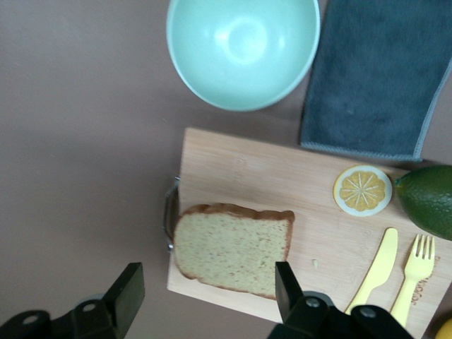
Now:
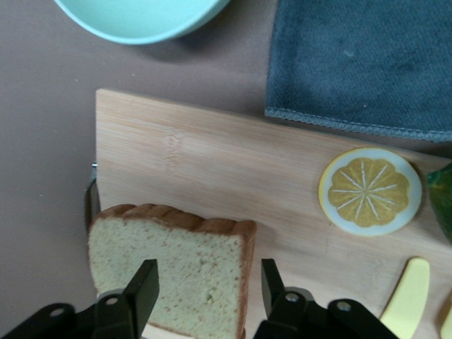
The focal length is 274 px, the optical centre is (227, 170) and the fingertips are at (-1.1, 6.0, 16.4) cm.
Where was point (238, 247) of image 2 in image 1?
[285, 227]
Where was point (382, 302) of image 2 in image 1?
[371, 257]
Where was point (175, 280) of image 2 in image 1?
[239, 252]
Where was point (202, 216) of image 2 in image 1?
[256, 209]
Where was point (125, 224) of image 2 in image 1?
[206, 217]
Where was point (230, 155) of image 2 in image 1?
[278, 170]
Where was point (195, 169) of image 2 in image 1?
[254, 179]
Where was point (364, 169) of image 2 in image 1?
[360, 177]
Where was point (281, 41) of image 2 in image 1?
[312, 104]
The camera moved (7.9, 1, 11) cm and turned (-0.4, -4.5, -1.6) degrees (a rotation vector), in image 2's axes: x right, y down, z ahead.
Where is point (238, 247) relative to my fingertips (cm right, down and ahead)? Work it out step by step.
Match in image 1: (285, 227)
Lens distortion: small
With the camera's turn undone = (285, 227) rotated by (0.4, 4.5, 1.6) degrees = (306, 228)
Shift in x = 306 − 238 = 68 px
Pixels from centre = 306 − 227 = 79 px
Depth = (focal length × move right − pixels from centre × move ahead) / shift = (274 × 7.9 − 79 × 11) / 68 = (2164.6 − 869) / 68 = 1295.6 / 68 = 19.1 cm
Right of the camera = (x − centre x) × depth / focal length = (238 − 227) × 19.1 / 274 = 0.8 cm
Down from the camera = (y − centre y) × depth / focal length = (247 − 170) × 19.1 / 274 = 5.4 cm
Offset = (right, down, depth) − fingertips = (0.8, 5.4, 19.1) − (-1.1, 6.0, 16.4) = (1.9, -0.6, 2.7) cm
Between the fingers? no
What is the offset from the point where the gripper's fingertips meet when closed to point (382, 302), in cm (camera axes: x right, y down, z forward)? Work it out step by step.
Match in image 1: (371, 257)
Lens distortion: small
With the camera's turn undone = (371, 257) rotated by (0.4, 4.5, 1.6) degrees = (397, 263)
Shift in y = 263 − 302 = -39 px
Pixels from centre = 263 − 170 = 93 px
Depth = (focal length × move down − pixels from centre × move ahead) / shift = (274 × 1 − 93 × 11) / (-39) = (274 − 1023) / (-39) = -749 / (-39) = 19.2 cm
Right of the camera = (x − centre x) × depth / focal length = (382 − 227) × 19.2 / 274 = 10.9 cm
Down from the camera = (y − centre y) × depth / focal length = (302 − 170) × 19.2 / 274 = 9.2 cm
Offset = (right, down, depth) − fingertips = (10.9, 9.2, 19.2) − (-1.1, 6.0, 16.4) = (12.0, 3.2, 2.8) cm
Between the fingers? no
